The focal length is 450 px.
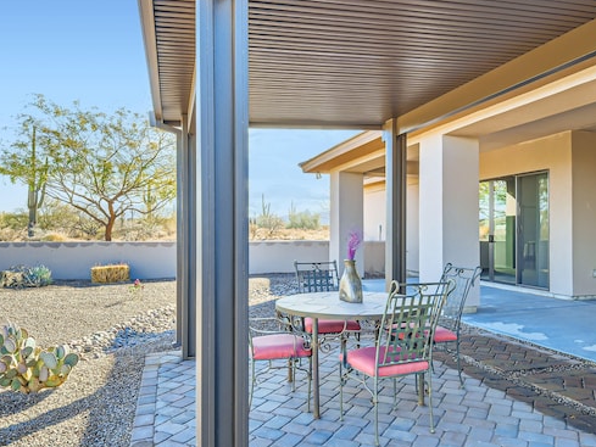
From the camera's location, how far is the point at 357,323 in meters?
4.19

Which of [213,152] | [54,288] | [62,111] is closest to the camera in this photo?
[213,152]

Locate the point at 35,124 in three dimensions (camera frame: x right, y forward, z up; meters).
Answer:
(-7.75, 13.85, 2.93)

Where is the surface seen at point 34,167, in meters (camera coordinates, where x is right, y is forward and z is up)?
(-7.67, 13.66, 1.64)

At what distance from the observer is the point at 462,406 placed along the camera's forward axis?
11.1ft

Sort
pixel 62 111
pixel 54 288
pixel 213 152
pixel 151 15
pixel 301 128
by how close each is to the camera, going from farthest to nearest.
pixel 62 111 > pixel 54 288 > pixel 301 128 > pixel 151 15 > pixel 213 152

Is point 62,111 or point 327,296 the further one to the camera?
point 62,111

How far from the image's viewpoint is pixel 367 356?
10.4ft

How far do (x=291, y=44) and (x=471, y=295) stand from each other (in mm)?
4881

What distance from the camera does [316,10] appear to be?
2806 mm

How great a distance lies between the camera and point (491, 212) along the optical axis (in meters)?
9.18

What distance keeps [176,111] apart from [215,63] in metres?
3.22

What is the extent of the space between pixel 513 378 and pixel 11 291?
372 inches

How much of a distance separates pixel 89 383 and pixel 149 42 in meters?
2.99

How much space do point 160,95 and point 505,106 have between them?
3.99 m

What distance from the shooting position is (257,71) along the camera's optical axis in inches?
157

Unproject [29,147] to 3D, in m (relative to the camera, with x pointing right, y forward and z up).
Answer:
(-7.91, 13.82, 2.24)

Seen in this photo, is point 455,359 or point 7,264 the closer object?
point 455,359

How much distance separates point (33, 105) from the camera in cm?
1392

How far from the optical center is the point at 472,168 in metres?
6.85

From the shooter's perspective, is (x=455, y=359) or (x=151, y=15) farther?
(x=455, y=359)

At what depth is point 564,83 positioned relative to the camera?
4.48 m

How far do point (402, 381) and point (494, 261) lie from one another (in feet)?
20.3
